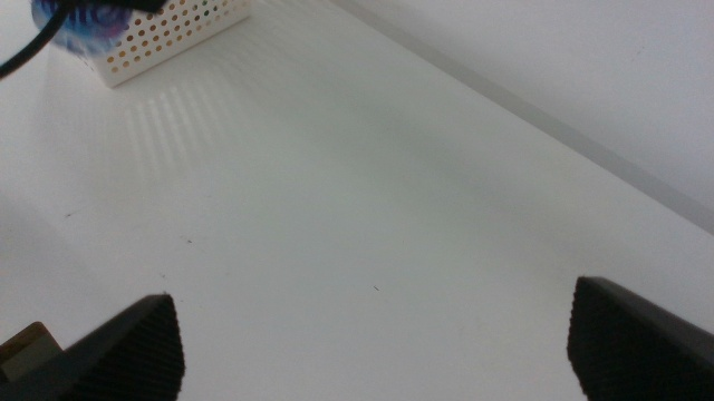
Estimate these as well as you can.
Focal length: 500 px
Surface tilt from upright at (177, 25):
2 degrees
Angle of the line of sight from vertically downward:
33 degrees
